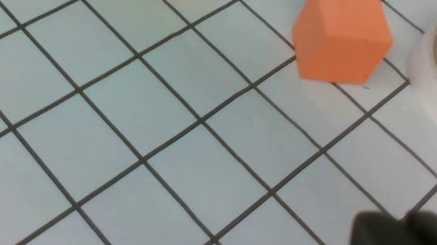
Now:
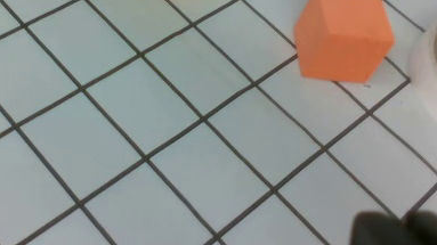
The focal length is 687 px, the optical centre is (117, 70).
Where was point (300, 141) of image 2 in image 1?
[298, 143]
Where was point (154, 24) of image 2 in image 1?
[152, 25]
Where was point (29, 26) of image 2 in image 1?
[26, 27]
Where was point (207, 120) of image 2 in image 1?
[204, 121]
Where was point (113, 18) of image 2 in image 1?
[111, 19]
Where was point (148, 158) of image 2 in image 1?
[146, 160]
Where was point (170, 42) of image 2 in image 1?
[168, 43]
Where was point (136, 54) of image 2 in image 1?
[133, 55]
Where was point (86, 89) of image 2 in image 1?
[83, 90]
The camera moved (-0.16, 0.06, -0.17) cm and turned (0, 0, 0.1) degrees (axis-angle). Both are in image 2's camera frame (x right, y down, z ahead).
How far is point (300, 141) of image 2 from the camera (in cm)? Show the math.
Match in image 1: (298, 143)
Lens distortion: small
Without the rotation = (298, 143) rotated by (0, 0, -0.1) degrees = (298, 143)
Shift in x = 298 - 300 = -2 px, too small to triangulate
Depth by eye ~ 35.5 cm
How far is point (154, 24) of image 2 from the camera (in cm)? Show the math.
Match in image 1: (152, 25)
Lens distortion: small
Without the rotation = (152, 25) rotated by (0, 0, -0.1) degrees = (152, 25)
Shift in x = 152 - 154 = -2 px, too small to triangulate
Depth by eye ~ 38.4 cm
